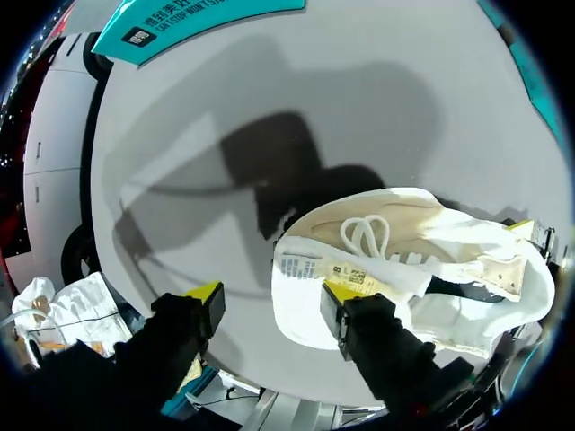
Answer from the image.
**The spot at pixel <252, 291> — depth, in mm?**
Roughly 213 millimetres

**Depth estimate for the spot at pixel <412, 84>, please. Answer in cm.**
Roughly 12.0 centimetres

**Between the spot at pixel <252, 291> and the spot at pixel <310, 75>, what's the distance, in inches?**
Roughly 9.7 inches

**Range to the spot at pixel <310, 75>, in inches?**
Roughly 6.0 inches

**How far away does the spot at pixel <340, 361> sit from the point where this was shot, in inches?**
Roughly 7.6 inches

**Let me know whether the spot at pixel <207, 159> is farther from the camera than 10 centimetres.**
Yes

